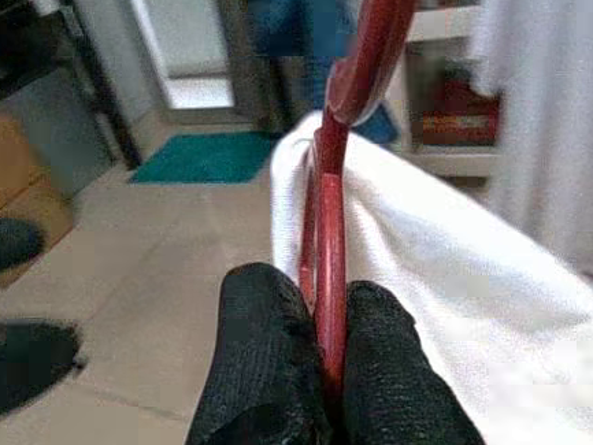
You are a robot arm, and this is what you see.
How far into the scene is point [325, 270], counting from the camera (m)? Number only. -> 0.083
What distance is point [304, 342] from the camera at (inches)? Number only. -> 2.7
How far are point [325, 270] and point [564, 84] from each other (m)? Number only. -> 0.682
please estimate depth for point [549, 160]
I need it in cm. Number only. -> 72.0
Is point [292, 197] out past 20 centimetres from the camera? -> No
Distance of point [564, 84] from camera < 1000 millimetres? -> Yes
